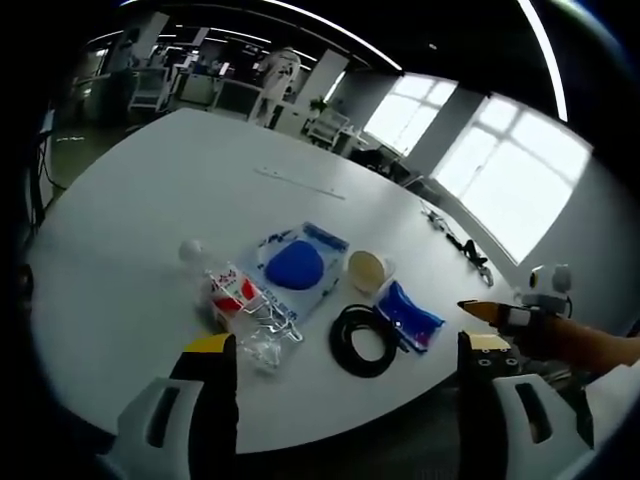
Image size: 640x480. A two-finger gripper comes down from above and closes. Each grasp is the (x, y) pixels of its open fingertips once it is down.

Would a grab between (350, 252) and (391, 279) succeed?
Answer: Yes

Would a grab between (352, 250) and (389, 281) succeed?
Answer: Yes

